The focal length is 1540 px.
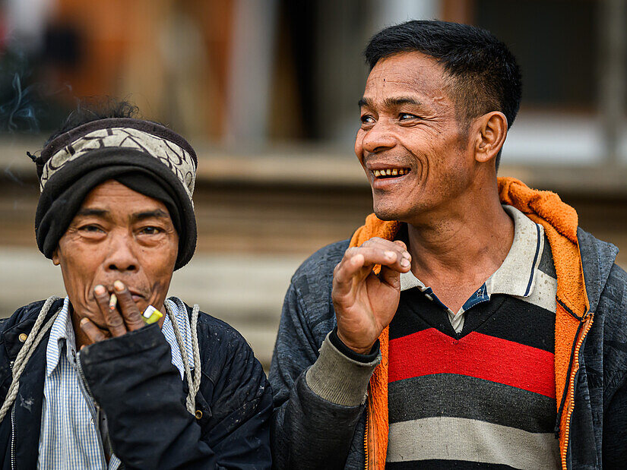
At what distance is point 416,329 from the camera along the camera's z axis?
4.70 m

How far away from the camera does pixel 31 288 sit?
912cm

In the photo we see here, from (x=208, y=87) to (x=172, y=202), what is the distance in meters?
6.31

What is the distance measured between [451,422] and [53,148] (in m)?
1.41

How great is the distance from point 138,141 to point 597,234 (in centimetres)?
598

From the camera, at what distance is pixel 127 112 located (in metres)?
4.38

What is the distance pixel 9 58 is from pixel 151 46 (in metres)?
0.89

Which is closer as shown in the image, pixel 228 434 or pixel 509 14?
pixel 228 434

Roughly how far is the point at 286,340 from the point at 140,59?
516 centimetres

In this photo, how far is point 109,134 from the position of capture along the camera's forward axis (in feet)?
12.8

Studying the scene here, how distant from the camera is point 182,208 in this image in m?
4.00

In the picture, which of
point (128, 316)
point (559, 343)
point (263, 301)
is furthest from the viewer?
point (263, 301)

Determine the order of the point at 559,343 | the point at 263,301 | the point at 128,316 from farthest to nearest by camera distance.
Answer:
the point at 263,301 > the point at 559,343 > the point at 128,316

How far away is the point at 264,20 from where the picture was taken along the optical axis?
382 inches

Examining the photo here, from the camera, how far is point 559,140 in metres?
9.74

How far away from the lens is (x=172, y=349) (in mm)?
4209

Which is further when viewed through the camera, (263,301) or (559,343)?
(263,301)

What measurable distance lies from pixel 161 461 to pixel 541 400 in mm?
1327

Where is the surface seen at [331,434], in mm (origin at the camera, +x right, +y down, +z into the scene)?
(50, 553, 4255)

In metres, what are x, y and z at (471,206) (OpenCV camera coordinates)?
(0.51, -0.09, 4.93)

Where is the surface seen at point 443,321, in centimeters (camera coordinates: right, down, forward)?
(39, 26, 467)

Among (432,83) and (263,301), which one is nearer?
(432,83)

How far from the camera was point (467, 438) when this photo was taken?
4449 millimetres
